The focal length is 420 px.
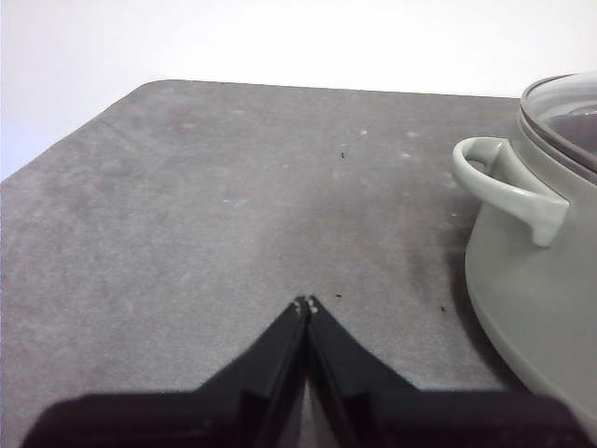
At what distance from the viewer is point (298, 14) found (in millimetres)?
685

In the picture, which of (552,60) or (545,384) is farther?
(552,60)

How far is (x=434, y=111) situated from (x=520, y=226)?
0.478 meters

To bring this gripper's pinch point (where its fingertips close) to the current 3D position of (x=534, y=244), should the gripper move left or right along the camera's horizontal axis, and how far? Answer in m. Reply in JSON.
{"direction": "right", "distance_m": 0.107}

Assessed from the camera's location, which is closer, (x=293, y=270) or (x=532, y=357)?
(x=532, y=357)

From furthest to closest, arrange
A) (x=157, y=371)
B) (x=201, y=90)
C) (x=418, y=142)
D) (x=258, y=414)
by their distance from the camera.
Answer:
1. (x=201, y=90)
2. (x=418, y=142)
3. (x=157, y=371)
4. (x=258, y=414)

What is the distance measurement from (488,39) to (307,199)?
496mm

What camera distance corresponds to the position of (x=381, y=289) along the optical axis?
12.16 inches

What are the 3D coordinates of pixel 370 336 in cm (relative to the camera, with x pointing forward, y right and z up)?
(27.2, 4.2, -7.2)

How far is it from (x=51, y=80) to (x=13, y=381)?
67.3cm

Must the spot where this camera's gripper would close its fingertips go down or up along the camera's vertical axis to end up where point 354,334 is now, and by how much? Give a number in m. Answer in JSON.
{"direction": "down", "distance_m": 0.044}

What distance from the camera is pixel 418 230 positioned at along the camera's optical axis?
0.376 m

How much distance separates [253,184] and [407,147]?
0.698 feet

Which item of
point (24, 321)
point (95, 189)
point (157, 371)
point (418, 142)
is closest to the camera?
point (157, 371)

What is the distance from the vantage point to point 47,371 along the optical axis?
0.797 ft

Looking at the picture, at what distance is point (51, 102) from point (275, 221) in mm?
616

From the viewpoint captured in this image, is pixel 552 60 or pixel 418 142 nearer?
pixel 418 142

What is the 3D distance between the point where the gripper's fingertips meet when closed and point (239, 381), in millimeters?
52

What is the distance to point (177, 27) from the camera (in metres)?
0.699

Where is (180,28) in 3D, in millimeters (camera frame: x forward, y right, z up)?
(699, -205, 322)

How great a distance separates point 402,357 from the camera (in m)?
0.260

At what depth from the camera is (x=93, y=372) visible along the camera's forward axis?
0.798 feet

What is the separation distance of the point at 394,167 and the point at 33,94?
669mm

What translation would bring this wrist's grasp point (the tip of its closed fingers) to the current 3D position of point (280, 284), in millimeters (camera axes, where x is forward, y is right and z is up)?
(177, -18, -17)

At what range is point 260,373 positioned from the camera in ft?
0.278

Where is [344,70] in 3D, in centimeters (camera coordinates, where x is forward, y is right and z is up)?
(73.0, 6.7, 26.5)

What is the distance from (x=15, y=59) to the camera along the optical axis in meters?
0.726
